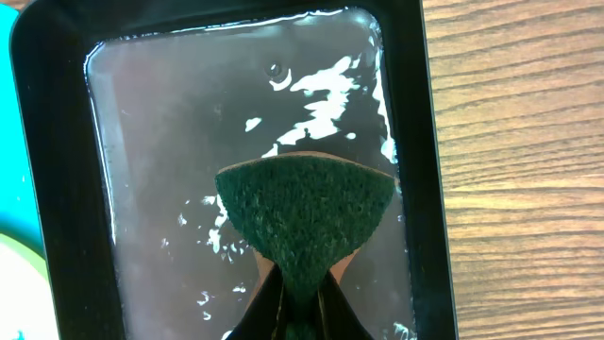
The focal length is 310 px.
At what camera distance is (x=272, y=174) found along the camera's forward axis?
0.092m

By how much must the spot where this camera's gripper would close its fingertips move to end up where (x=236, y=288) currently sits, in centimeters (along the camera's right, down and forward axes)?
(-3.7, 3.6, 8.6)

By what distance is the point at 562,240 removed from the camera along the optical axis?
17.9cm

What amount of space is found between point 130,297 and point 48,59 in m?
0.137

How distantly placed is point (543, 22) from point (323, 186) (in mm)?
182

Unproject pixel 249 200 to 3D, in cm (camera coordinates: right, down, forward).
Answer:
(-1.4, 0.9, 9.0)

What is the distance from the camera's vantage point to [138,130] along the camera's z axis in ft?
0.578

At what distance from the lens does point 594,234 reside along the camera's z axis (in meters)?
0.179

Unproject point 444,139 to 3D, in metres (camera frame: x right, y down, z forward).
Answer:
(0.084, -0.017, 0.178)

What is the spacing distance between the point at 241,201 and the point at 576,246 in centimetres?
20.5

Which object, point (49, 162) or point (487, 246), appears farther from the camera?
point (487, 246)

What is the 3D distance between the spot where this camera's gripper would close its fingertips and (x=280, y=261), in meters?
0.018

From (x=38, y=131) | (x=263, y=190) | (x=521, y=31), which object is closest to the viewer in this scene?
(x=263, y=190)

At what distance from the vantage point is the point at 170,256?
180 mm

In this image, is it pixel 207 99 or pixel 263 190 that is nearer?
pixel 263 190

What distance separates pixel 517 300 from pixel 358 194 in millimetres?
163

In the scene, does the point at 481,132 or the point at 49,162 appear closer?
the point at 49,162

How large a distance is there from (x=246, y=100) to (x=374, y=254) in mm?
116

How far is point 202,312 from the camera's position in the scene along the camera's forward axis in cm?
18.1

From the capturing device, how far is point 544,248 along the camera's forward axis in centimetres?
18.0

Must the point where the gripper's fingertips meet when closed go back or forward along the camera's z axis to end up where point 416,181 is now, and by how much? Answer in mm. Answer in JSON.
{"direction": "forward", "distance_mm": 65}

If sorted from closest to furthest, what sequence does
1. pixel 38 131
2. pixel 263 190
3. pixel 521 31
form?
pixel 263 190, pixel 38 131, pixel 521 31

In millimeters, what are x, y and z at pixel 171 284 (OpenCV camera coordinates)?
(-76, 69, 181)

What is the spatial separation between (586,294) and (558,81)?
0.415ft

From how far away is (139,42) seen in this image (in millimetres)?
173

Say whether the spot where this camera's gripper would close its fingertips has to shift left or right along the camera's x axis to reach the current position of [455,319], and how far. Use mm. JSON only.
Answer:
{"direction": "right", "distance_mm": 72}

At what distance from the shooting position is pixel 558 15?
0.174 meters
